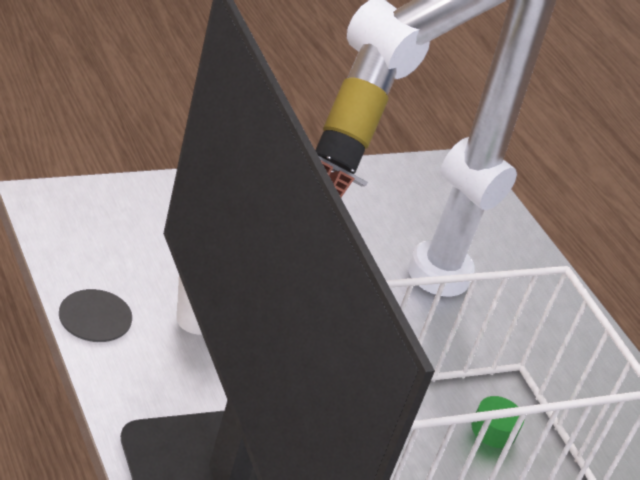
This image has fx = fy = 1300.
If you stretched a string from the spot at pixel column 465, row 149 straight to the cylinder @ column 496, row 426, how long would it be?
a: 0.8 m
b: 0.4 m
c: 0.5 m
b: 0.4 m
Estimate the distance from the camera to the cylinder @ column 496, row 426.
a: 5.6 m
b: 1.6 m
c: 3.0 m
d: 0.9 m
b: 1.6 m
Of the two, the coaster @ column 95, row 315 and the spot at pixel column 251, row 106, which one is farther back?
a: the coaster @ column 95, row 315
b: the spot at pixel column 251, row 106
a: the coaster @ column 95, row 315
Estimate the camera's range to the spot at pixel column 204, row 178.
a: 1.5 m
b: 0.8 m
a: 1.5 m
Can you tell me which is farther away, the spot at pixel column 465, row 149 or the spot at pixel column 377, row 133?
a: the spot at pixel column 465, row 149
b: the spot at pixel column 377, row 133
b: the spot at pixel column 377, row 133
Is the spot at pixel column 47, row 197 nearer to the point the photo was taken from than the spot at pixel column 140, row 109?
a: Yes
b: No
a: Yes
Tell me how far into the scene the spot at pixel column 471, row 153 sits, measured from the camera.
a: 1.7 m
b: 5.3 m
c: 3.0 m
a: 1.7 m
